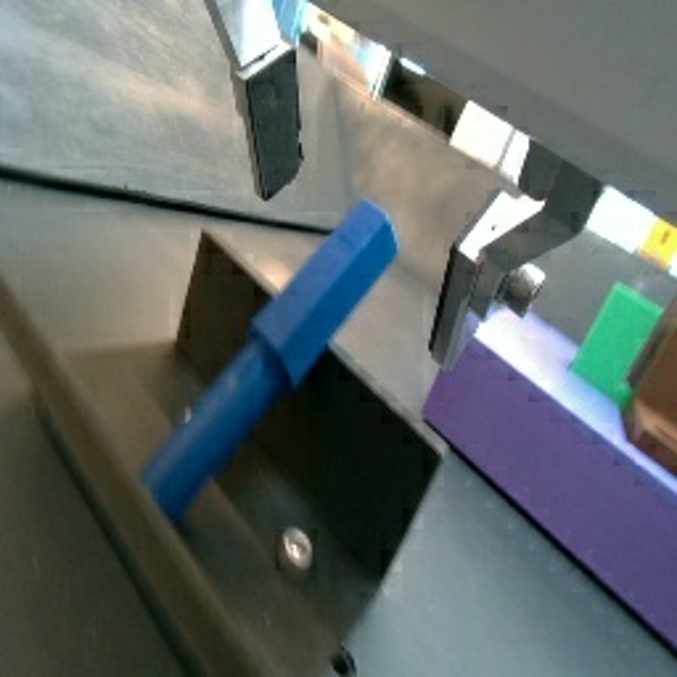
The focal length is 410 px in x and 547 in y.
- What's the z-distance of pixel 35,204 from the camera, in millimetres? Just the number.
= 238
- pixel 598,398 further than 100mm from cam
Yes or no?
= yes
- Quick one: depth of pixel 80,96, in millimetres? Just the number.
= 283
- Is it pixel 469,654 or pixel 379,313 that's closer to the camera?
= pixel 469,654
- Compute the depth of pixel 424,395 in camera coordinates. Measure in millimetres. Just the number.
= 298
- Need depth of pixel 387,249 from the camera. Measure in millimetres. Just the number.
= 147
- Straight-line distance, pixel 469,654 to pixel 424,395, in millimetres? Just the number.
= 164
